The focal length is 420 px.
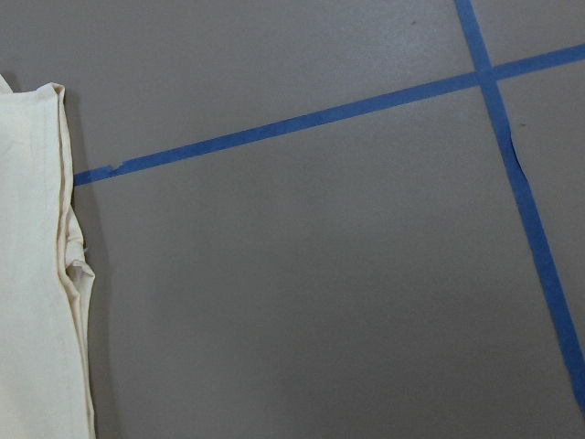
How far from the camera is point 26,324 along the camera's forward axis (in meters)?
0.291

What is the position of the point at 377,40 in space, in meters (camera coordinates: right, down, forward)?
(0.057, -0.122, 0.291)

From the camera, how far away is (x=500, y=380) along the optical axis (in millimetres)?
228

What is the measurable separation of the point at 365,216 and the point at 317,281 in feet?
0.165

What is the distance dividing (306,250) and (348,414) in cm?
9.9

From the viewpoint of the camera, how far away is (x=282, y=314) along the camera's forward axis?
0.861ft

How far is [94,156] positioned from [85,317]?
0.119 m

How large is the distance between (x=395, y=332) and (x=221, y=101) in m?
0.198

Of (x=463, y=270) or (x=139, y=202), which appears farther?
(x=139, y=202)

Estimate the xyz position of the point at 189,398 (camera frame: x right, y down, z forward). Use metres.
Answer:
(-0.065, 0.112, 0.263)

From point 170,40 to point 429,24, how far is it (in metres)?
0.193

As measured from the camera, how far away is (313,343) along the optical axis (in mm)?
254

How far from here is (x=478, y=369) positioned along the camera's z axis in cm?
23.2

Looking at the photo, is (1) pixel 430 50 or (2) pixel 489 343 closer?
(2) pixel 489 343

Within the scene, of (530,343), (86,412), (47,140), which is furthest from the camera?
(47,140)

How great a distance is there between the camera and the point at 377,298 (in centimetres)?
25.2

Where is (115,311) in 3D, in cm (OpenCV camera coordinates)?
(-12.1, 6.3, 28.7)

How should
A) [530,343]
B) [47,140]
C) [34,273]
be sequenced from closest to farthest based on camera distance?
[530,343], [34,273], [47,140]

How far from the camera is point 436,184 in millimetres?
260

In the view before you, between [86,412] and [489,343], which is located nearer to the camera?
[489,343]

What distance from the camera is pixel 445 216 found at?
254 mm

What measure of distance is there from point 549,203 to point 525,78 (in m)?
0.081

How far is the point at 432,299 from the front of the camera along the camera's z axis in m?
0.245
